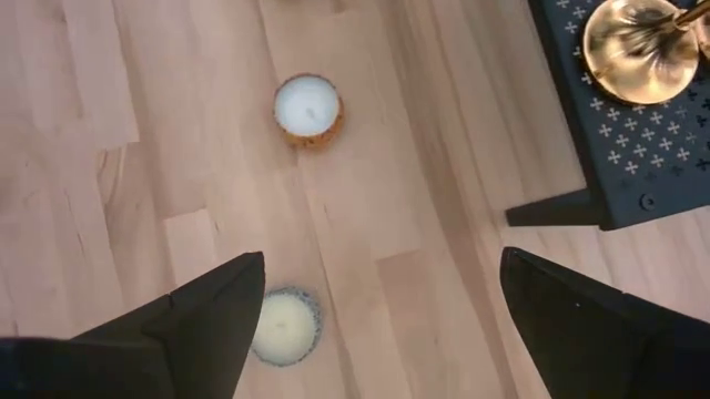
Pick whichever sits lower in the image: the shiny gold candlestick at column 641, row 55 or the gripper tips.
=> The gripper tips
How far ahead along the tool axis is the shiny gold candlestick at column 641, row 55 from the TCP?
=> Approximately 0.115 m
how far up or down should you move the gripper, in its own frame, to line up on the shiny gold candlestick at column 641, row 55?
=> 0.062 m up
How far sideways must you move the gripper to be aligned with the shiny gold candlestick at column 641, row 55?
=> 0.147 m right
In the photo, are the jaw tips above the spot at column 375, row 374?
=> Yes
